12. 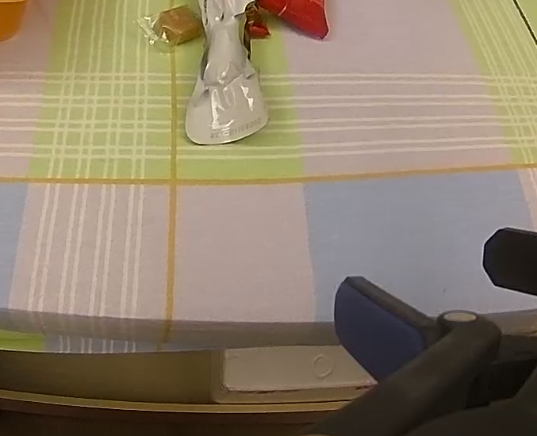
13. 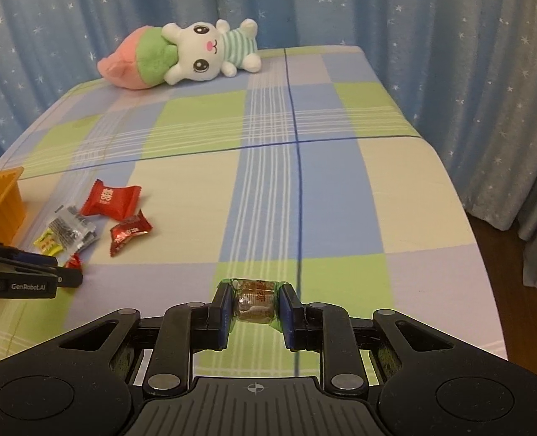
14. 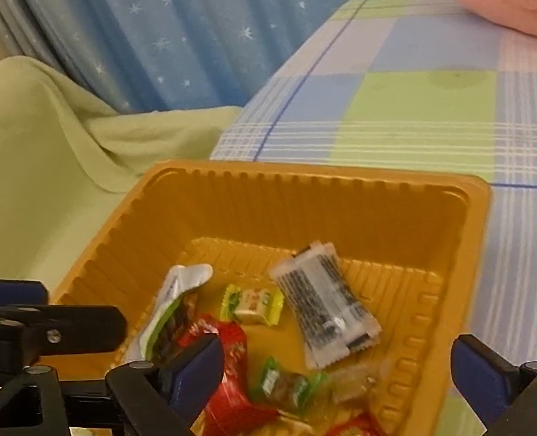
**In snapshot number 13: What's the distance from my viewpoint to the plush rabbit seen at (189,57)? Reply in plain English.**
Looking through the camera, the plush rabbit seen at (189,57) is about 51.7 cm away.

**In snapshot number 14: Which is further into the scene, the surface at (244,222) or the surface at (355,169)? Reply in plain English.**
When the surface at (244,222) and the surface at (355,169) are compared by camera distance, the farther is the surface at (244,222).

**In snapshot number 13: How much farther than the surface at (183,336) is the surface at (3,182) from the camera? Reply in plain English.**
Subtracting the depth of the surface at (183,336) from that of the surface at (3,182) gives 26.3 cm.

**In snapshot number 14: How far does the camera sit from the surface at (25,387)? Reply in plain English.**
Along the camera's viewing axis, the surface at (25,387) is 7.9 cm out.

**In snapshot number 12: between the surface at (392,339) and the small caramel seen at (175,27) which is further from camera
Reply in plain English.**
Out of the surface at (392,339) and the small caramel seen at (175,27), the one further from the camera is the small caramel seen at (175,27).

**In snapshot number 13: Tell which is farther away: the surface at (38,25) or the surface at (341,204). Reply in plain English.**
Between the surface at (38,25) and the surface at (341,204), the greater distance from the camera belongs to the surface at (38,25).

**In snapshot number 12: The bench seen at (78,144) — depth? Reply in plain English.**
The bench seen at (78,144) has a depth from the camera of 31.0 cm.

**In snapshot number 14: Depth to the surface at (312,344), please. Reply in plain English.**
From where the picture was taken, the surface at (312,344) is about 26.9 cm away.

